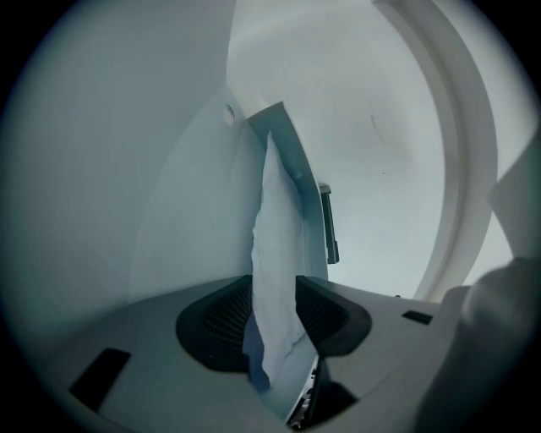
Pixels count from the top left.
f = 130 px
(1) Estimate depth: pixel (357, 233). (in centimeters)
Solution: 46.4 centimeters
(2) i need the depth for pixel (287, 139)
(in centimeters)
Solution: 16.2 centimeters
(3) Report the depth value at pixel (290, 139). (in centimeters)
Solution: 16.1 centimeters
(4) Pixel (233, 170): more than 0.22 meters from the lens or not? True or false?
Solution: False
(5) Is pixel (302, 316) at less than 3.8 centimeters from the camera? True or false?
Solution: False
